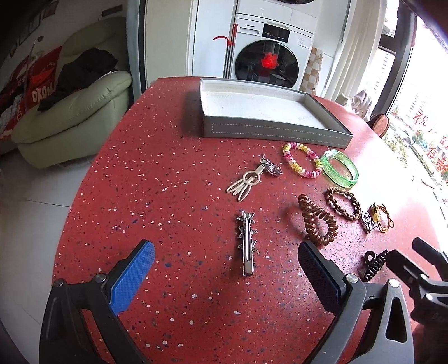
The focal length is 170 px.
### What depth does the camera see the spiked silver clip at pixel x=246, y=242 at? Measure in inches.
5.8 in.

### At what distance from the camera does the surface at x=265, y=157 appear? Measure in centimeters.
The depth is 23.2 cm.

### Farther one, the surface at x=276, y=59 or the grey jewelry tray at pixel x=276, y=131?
That would be the surface at x=276, y=59.

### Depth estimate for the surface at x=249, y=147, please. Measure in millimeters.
Roughly 241 mm.

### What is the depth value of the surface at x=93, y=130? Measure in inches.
I'd estimate 26.8 in.

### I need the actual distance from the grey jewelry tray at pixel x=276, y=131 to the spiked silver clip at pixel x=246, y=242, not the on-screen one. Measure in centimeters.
My estimate is 18.1 cm.

